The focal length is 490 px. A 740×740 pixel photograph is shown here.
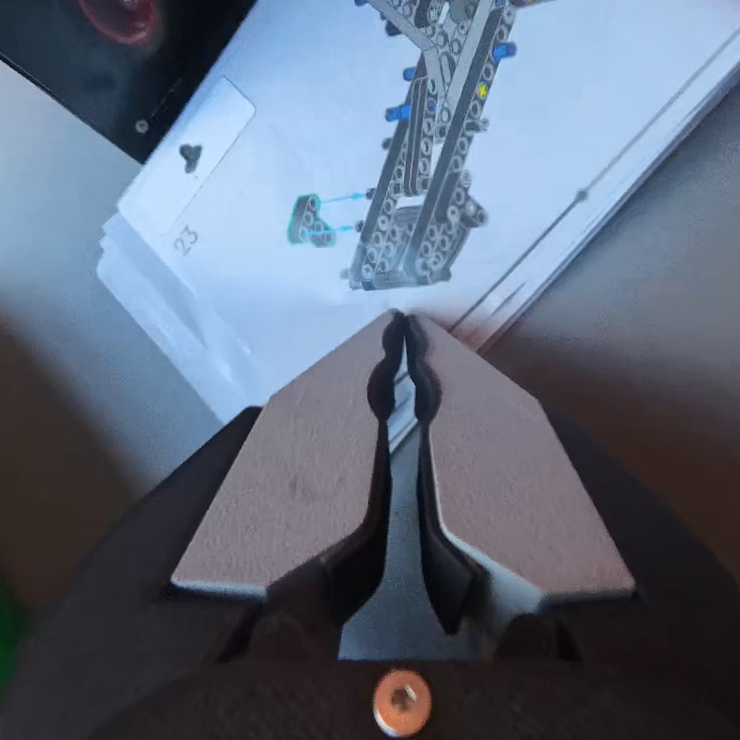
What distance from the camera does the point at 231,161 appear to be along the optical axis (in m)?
0.17

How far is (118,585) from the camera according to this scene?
68mm

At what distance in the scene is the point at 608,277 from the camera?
0.458ft

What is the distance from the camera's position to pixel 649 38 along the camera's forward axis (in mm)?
123

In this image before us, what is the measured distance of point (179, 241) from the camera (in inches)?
6.97

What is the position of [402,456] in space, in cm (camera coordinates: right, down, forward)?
(1.1, 2.6, 15.0)

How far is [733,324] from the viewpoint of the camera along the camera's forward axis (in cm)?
12.8

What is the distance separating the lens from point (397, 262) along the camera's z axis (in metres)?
0.15

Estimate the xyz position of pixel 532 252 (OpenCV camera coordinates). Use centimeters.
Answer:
(4.8, -3.5, 13.9)

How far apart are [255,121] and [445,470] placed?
5.55 inches

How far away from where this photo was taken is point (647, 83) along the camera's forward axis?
12.4 cm

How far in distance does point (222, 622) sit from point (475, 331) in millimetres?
106

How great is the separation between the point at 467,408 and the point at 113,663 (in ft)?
0.22

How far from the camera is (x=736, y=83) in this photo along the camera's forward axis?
0.12m

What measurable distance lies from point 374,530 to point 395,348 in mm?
59

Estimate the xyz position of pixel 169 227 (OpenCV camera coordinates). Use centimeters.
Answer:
(-7.0, -5.1, 17.9)
